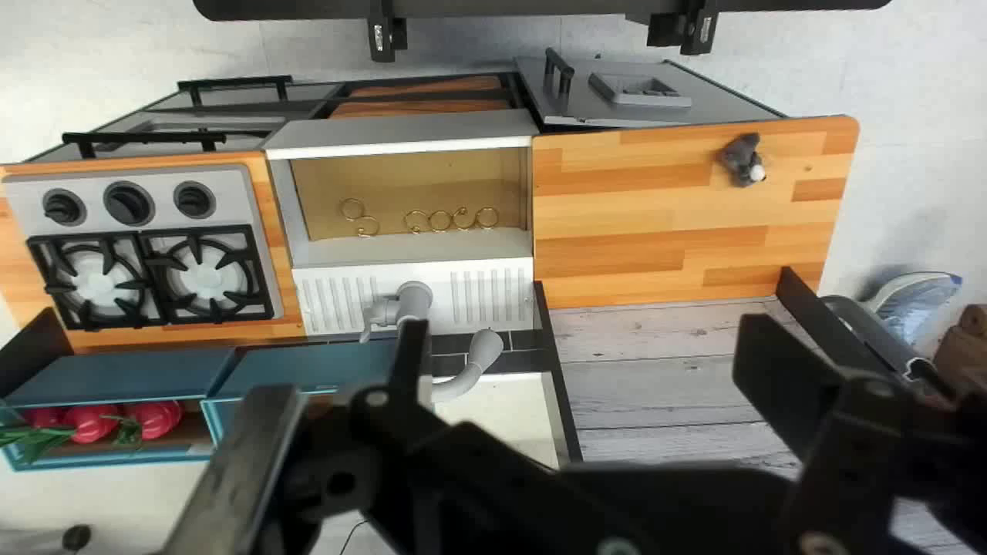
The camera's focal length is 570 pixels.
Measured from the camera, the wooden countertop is 30.2 inches away.
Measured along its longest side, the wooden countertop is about 16.8 inches.
